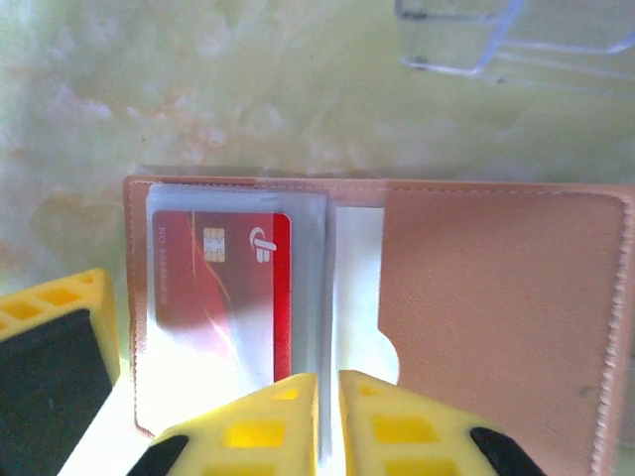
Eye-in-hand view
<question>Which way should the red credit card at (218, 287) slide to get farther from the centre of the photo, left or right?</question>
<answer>Left.</answer>
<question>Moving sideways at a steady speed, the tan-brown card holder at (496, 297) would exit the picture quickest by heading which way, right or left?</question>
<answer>Right.</answer>
